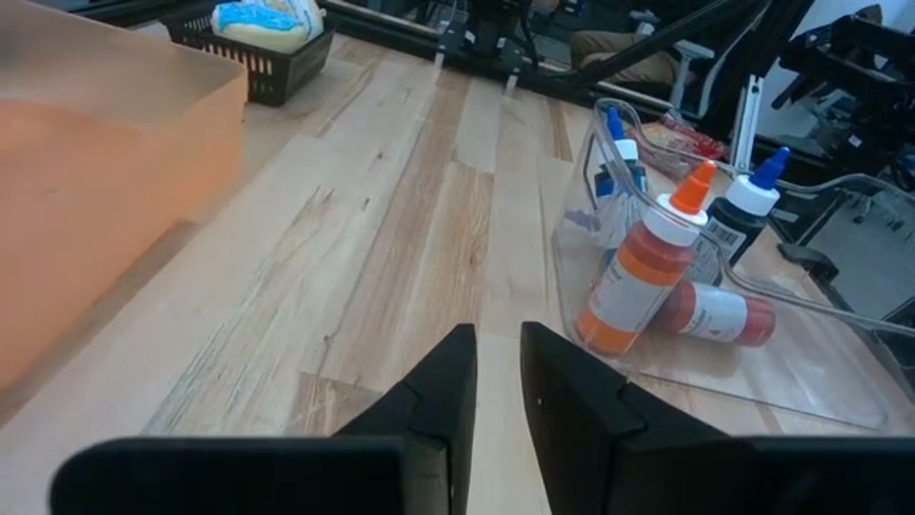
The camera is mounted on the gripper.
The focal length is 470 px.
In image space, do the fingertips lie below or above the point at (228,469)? Above
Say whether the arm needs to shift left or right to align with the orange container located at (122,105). Left
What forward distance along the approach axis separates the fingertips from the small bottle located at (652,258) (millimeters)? 133 mm
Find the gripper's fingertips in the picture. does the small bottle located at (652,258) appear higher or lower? Higher
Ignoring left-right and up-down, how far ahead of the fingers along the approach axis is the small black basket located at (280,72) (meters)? 0.341 m
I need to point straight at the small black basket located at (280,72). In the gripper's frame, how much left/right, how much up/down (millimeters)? 170 mm to the left; 74 mm up
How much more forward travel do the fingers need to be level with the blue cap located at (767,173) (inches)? 7.5 in
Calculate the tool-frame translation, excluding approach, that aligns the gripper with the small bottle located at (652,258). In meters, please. 0.090 m to the right; 0.026 m down
